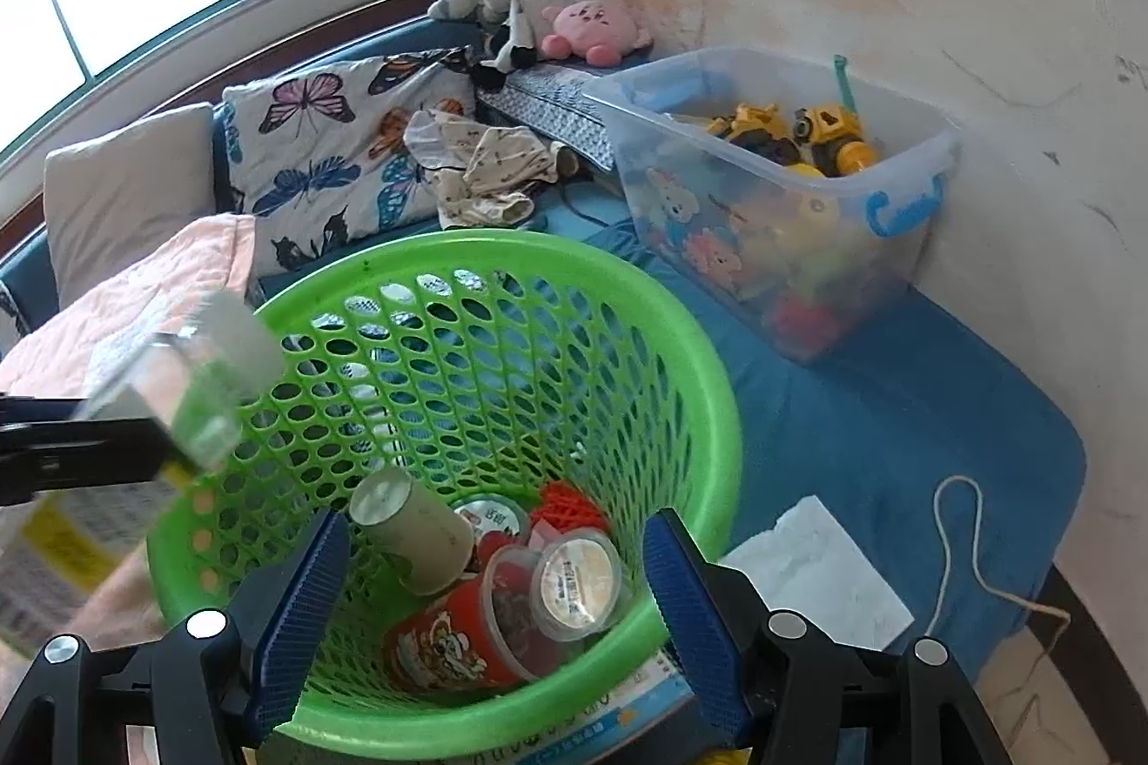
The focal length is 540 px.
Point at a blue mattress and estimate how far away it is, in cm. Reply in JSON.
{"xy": [928, 427], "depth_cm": 43.4}
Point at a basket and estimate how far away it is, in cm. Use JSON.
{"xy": [710, 375], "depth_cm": 20.7}
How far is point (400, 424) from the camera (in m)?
0.383
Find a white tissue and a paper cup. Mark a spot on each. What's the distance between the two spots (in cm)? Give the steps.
White tissue: at (815, 575), depth ≈ 38.7 cm
Paper cup: at (414, 523), depth ≈ 35.9 cm
Gap in the image plane ≈ 34.3 cm
Depth gap = 38.7 - 35.9 = 2.8 cm
Distance = √(gap in the image plane² + depth gap²) = √(34.3² + 2.8²) = 34.4 cm
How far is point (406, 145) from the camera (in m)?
1.038
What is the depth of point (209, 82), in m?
1.248
